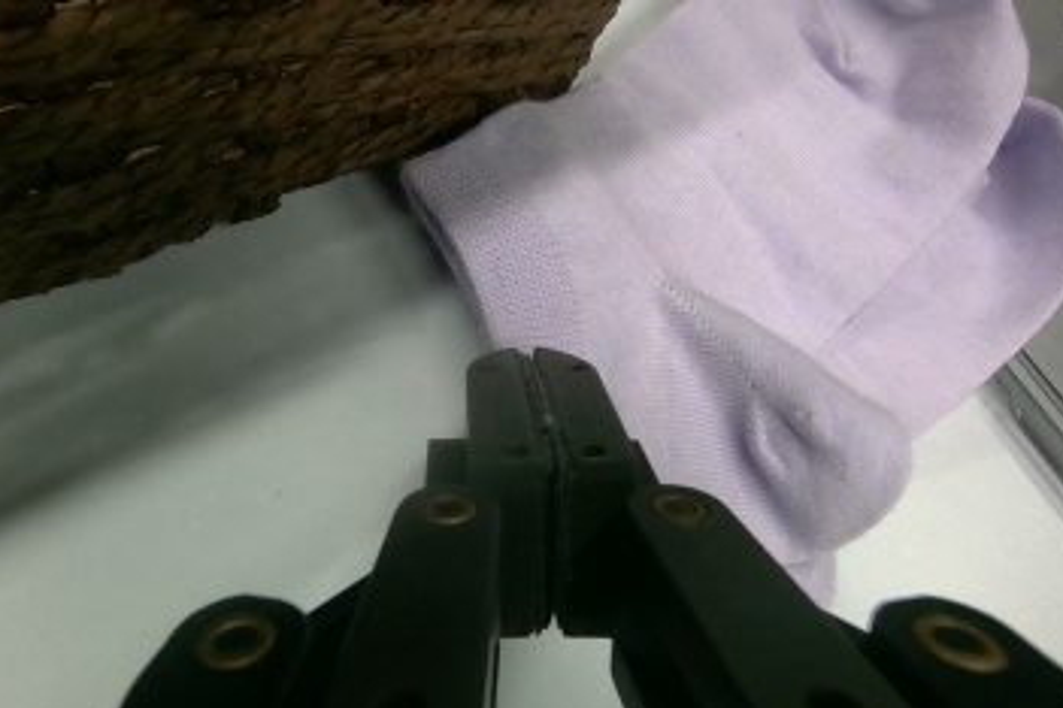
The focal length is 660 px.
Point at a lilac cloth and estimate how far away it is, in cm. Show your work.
Location: (776, 222)
Edges: (615, 68), (995, 364)
Span in pixels = √((995 - 615)² + (364 - 68)²) = 482 px
Actual span ≈ 11.0 cm
Depth = focal length × actual span / span in pixels = 660 × 11.0 / 482 = 15.1 cm
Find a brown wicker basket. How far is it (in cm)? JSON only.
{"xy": [56, 131], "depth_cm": 8.1}
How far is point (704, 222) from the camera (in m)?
0.13
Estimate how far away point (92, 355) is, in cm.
10.7
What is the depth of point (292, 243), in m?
0.12
